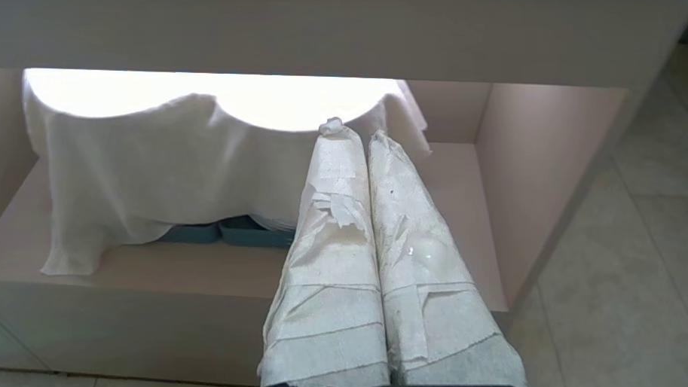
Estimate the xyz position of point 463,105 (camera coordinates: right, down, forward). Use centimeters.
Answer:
(21.3, -15.9, 88.3)

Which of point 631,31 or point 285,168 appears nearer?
point 631,31

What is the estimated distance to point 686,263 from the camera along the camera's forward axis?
126.2cm

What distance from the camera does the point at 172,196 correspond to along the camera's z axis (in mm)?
678

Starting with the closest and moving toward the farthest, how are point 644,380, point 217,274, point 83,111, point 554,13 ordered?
point 554,13 < point 83,111 < point 217,274 < point 644,380

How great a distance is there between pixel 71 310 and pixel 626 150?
1492 mm

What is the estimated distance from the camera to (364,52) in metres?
0.394

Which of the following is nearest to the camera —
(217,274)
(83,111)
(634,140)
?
(83,111)

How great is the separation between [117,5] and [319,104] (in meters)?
0.281

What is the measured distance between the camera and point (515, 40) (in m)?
0.381

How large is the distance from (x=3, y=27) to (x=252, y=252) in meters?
0.462

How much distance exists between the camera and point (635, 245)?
1.288m

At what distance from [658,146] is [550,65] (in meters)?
1.349

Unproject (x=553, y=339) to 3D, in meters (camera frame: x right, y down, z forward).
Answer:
(0.467, 0.326, 1.122)

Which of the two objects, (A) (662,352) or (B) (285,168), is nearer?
(B) (285,168)

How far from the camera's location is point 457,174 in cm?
89.1

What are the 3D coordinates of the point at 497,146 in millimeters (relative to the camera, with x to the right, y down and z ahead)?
(244, -75, 790)

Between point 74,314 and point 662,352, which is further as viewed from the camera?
point 662,352

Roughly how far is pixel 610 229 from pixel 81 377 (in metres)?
1.325

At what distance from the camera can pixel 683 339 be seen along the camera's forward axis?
1.141 m

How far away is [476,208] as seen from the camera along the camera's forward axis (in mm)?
834

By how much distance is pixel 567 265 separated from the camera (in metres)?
1.241

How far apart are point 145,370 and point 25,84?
59.7 centimetres
